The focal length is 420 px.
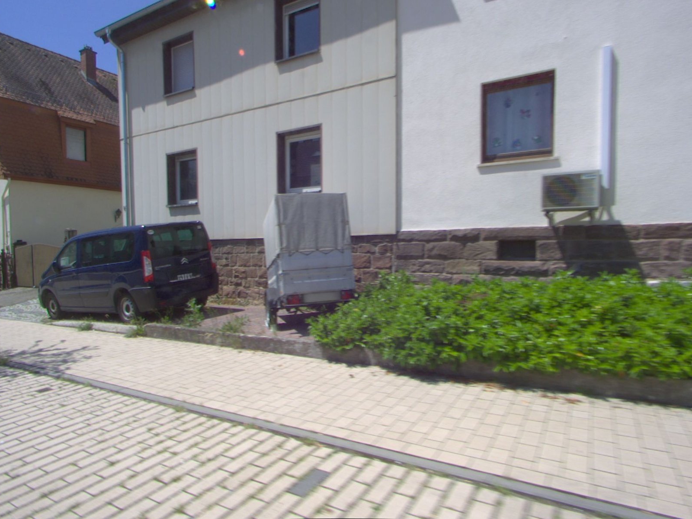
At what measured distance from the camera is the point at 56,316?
9.84 m

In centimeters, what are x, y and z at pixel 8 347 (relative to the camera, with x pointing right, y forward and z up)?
(-570, 709, -143)

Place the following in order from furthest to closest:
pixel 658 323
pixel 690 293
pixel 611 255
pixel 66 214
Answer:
pixel 66 214 > pixel 611 255 > pixel 690 293 > pixel 658 323

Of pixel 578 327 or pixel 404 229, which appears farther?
pixel 404 229

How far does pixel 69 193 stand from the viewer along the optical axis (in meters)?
18.0

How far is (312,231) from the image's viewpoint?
21.7 feet

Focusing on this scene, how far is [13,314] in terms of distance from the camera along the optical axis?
435 inches

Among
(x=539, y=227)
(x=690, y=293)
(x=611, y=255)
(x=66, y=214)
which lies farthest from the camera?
(x=66, y=214)

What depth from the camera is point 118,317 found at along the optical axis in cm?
915

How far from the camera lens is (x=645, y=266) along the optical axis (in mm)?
6185

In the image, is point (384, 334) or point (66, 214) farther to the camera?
point (66, 214)

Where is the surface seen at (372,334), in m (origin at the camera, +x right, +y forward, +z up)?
(0.33, 5.45, -0.93)

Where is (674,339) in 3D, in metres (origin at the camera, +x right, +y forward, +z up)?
(3.08, 4.00, -0.73)

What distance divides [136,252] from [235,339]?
2973 mm

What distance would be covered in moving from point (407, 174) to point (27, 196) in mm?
16187

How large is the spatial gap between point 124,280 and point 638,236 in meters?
8.77

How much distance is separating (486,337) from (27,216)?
734 inches

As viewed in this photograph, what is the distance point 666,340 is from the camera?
156 inches

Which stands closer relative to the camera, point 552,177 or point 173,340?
point 552,177

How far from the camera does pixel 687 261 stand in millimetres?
5957

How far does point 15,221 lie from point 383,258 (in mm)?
15731

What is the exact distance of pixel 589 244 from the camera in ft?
21.3

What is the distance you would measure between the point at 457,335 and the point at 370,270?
12.7 ft
